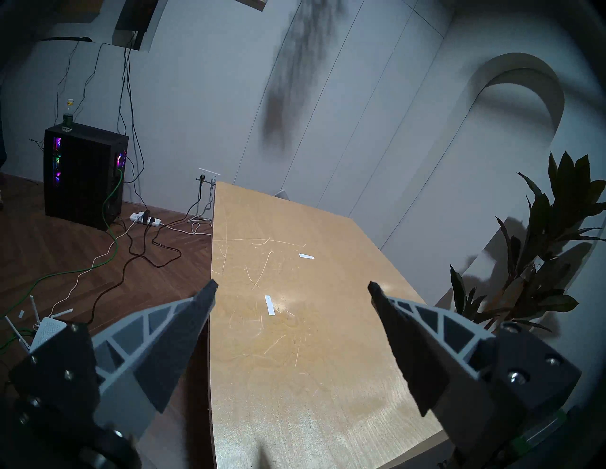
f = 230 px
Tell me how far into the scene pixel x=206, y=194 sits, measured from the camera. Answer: 72.8in
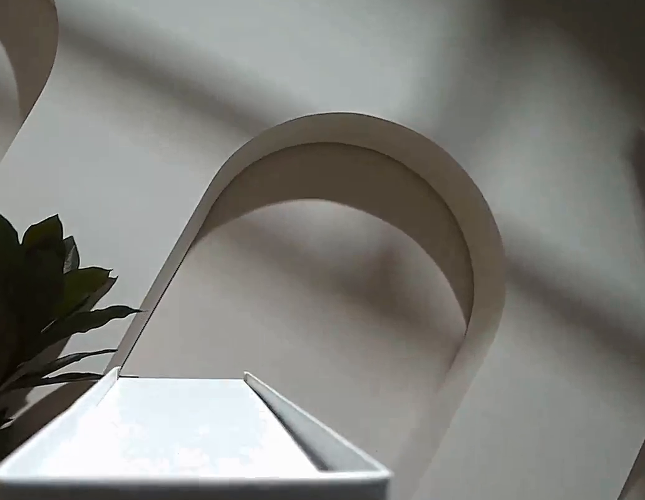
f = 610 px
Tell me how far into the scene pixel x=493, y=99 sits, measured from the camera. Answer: 68.3in
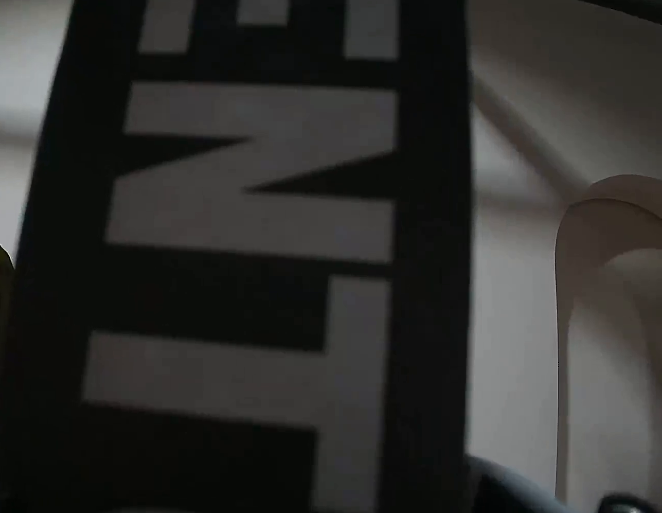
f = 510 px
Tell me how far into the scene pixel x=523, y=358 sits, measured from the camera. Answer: 57.2in
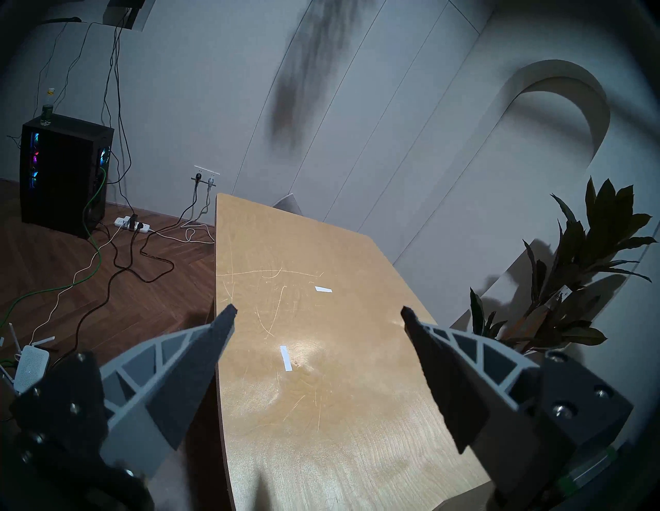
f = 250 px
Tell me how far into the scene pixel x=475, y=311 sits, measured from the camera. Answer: 45.8in
